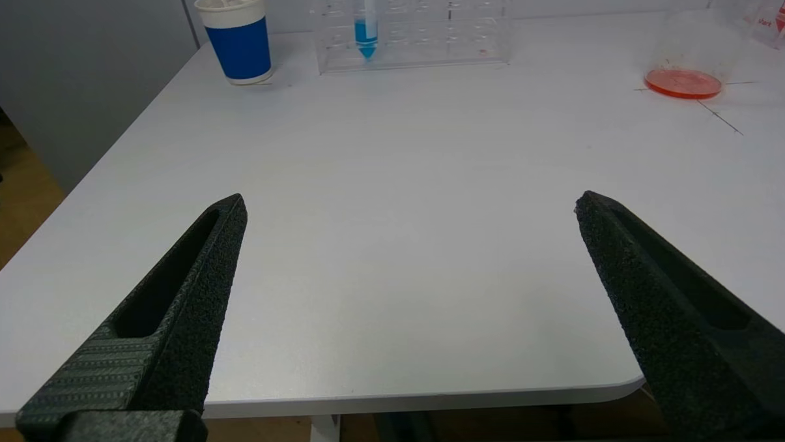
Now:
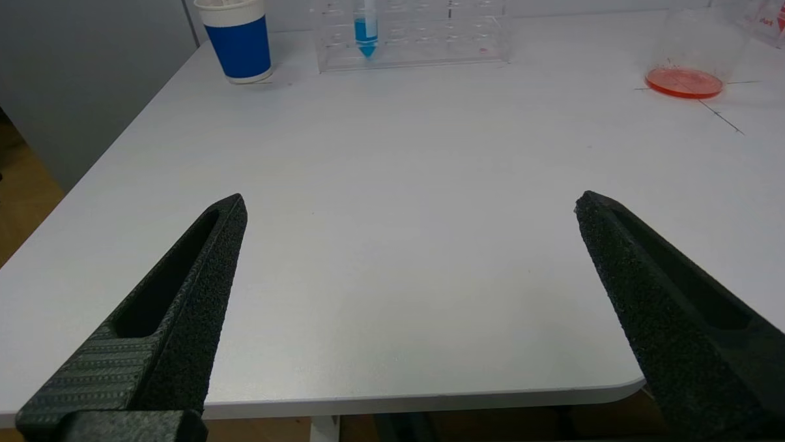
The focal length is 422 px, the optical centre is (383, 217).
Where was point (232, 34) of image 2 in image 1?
[233, 36]
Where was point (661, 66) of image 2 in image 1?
[660, 67]
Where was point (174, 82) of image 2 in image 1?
[175, 83]
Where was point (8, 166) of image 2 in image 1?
[9, 167]
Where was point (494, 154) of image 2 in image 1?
[493, 154]
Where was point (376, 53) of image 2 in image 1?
[376, 54]
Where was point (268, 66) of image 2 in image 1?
[268, 67]
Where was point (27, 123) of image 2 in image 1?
[28, 124]
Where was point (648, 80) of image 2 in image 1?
[647, 81]
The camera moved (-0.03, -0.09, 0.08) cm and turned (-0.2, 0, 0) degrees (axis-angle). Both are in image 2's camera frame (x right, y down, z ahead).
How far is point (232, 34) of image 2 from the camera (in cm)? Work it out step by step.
Same point in image 1: (233, 36)
Lens distortion: small
Without the rotation = (233, 36) rotated by (0.2, 0, 0) degrees = (233, 34)
Disparity in x = 233 − 232 = 1 px, too small to triangulate
Depth by eye ≈ 47.5 cm
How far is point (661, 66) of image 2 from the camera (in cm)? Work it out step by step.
Same point in image 1: (660, 67)
Lens distortion: small
Without the rotation = (660, 67) rotated by (0.2, 0, 0) degrees = (660, 65)
Disparity in x = 660 − 661 = -1 px, too small to triangulate
Depth by eye ≈ 44.0 cm
